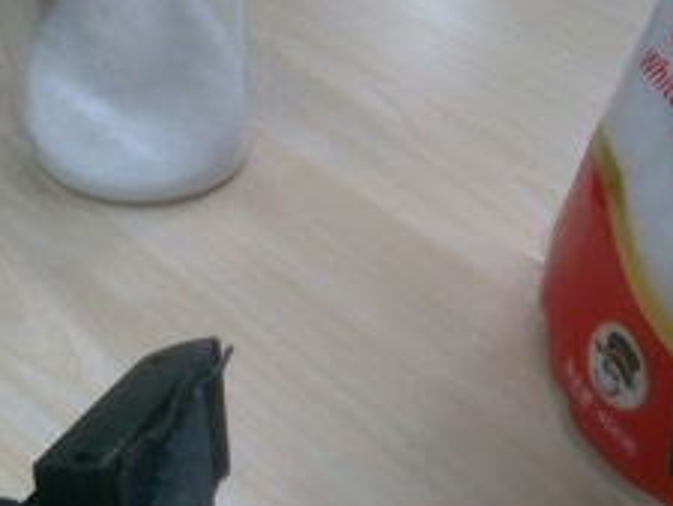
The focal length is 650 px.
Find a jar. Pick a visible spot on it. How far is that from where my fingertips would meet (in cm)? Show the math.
Where the fingertips would meet: pixel (439, 370), depth ≈ 11.2 cm
Jar: pixel (121, 40), depth ≈ 18.8 cm
Forward = object depth - fingertip depth = 18.8 - 11.2 = 7.6 cm
Right of the fingertips ≈ -8.6 cm
Down from the fingertips ≈ -9.2 cm
Distance = √(forward² + right² + down²) = √(7.6² + (-8.6)² + (-9.2)²) = 14.7 cm
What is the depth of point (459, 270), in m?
0.235
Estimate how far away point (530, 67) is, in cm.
36.0
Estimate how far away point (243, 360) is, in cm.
19.3
